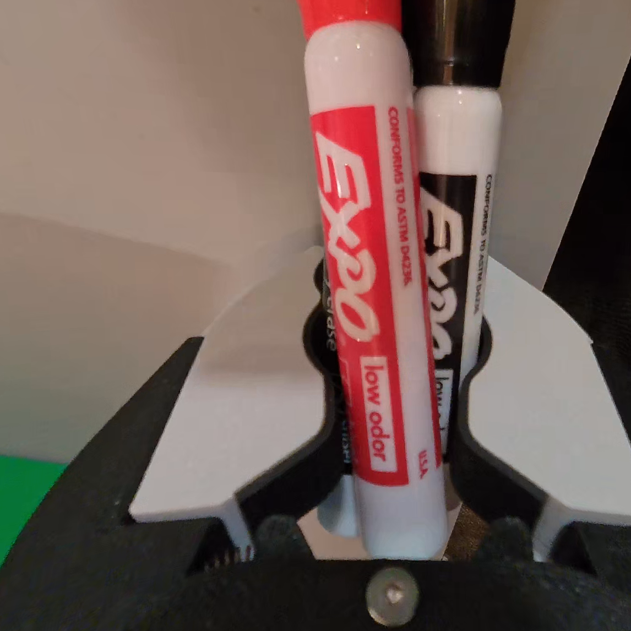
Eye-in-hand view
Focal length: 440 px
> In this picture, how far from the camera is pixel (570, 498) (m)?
0.059
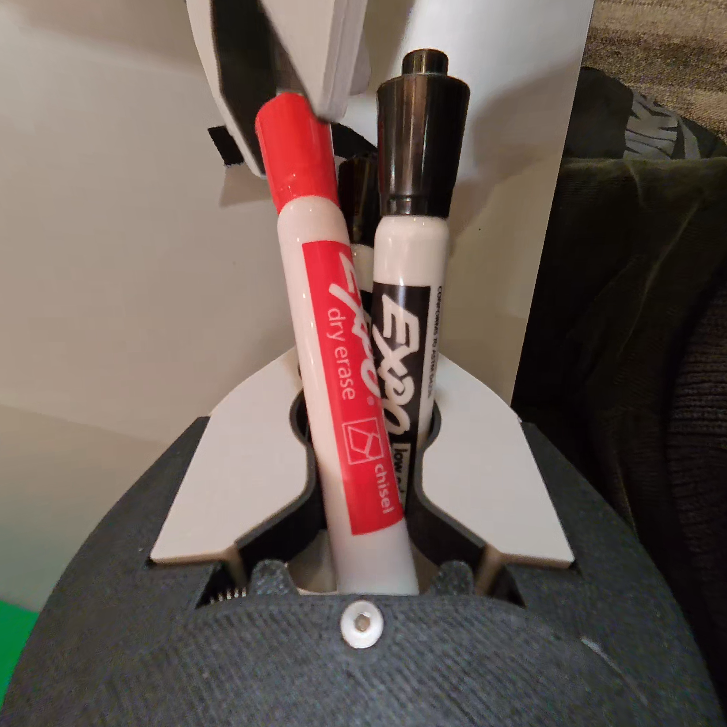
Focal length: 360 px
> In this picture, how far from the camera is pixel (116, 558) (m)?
0.061
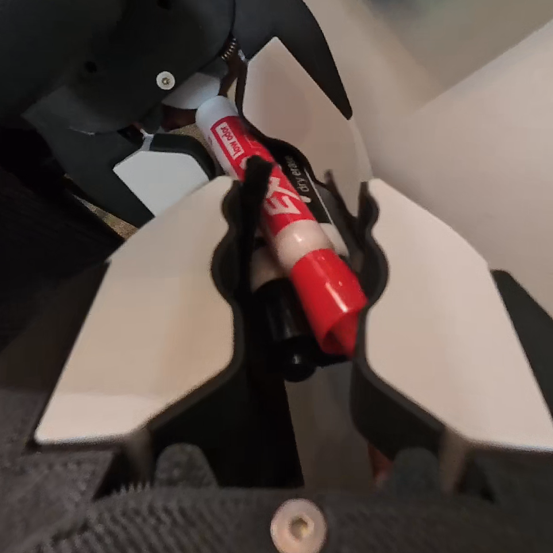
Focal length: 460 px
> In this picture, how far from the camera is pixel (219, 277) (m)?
0.098
